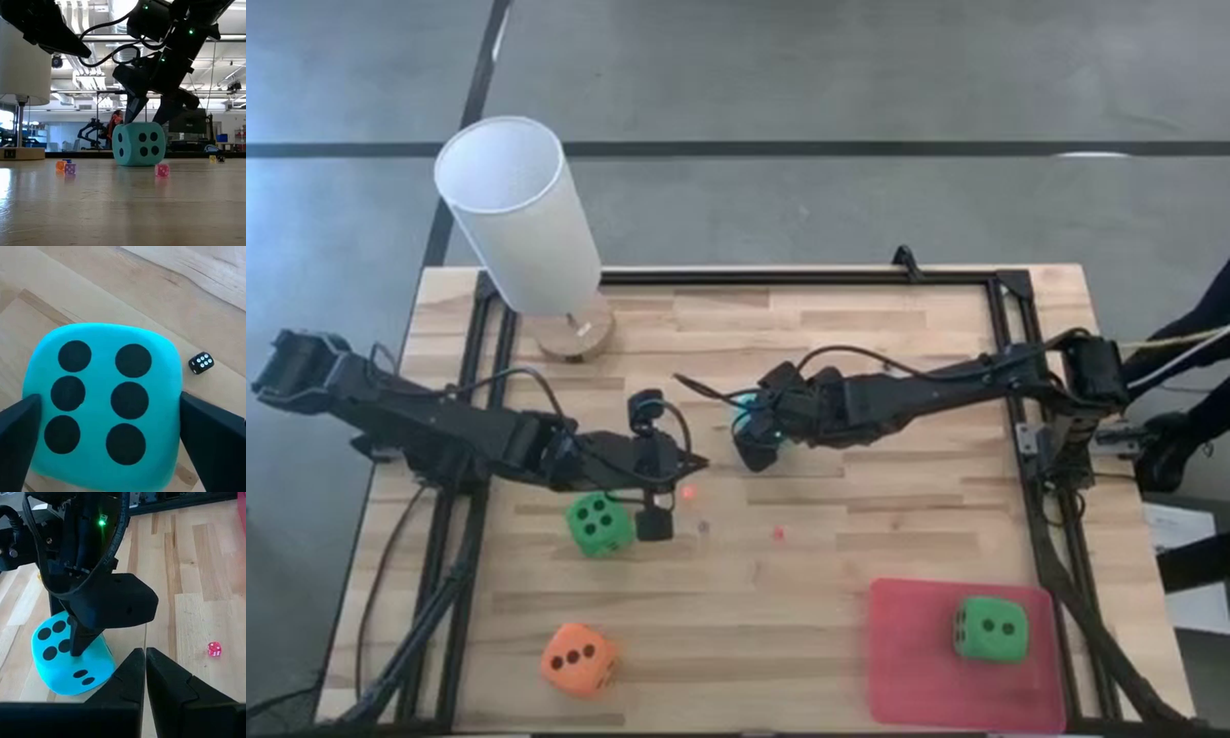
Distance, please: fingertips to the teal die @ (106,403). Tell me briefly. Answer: Around 0.009 m, I'd say.
